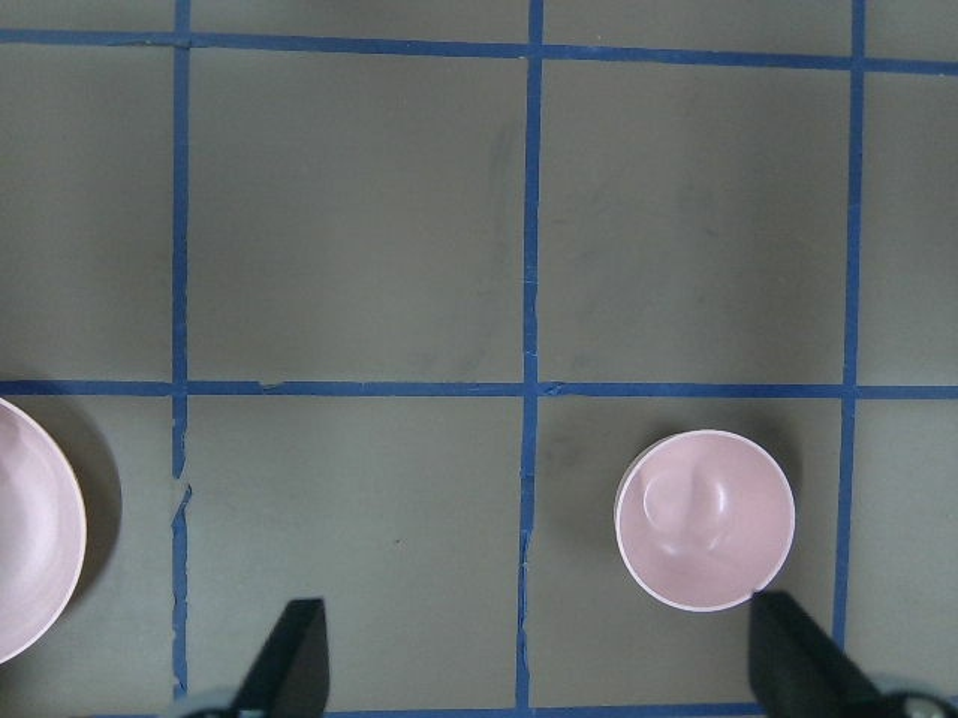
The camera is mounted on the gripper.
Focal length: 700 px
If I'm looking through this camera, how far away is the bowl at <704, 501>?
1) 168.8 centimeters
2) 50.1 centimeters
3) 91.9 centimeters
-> 2
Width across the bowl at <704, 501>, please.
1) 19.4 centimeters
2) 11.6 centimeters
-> 2
